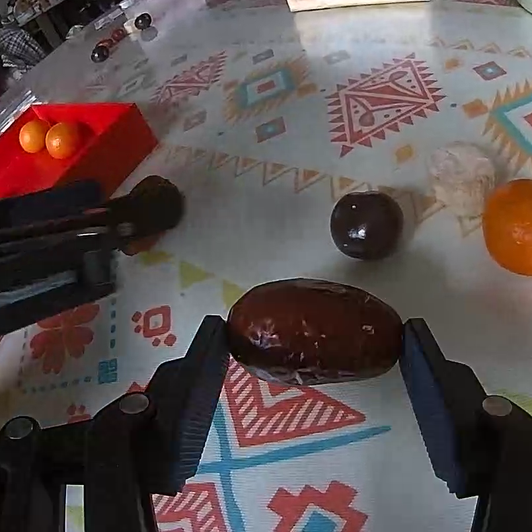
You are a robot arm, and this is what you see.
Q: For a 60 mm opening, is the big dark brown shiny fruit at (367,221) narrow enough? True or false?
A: True.
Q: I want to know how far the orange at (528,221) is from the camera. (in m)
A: Its depth is about 0.120 m.
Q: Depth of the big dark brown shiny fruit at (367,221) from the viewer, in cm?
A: It's roughly 14.8 cm from the lens.
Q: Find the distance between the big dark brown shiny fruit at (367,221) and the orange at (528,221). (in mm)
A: My estimate is 58 mm.
